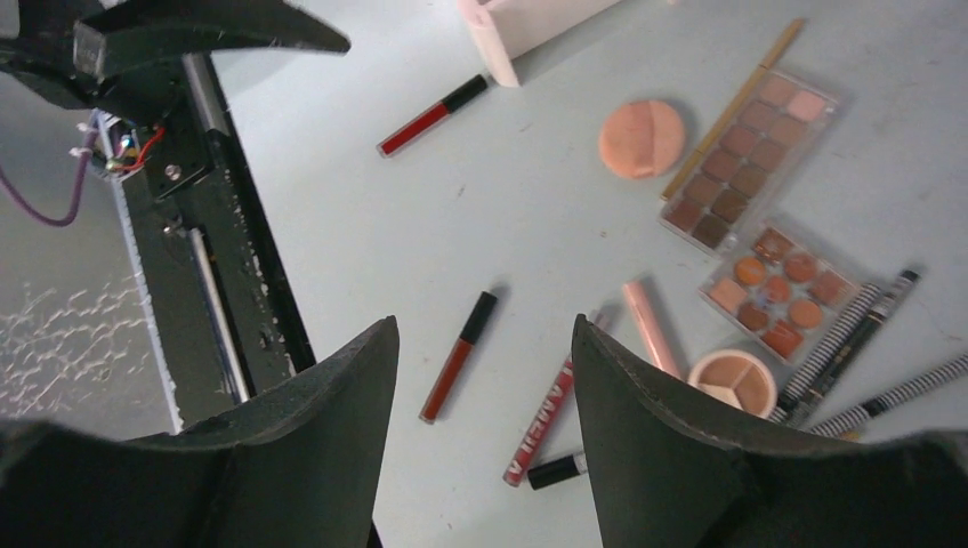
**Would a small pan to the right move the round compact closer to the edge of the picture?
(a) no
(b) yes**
(a)

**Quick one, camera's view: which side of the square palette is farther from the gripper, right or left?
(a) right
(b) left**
(a)

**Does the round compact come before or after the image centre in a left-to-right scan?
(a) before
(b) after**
(b)

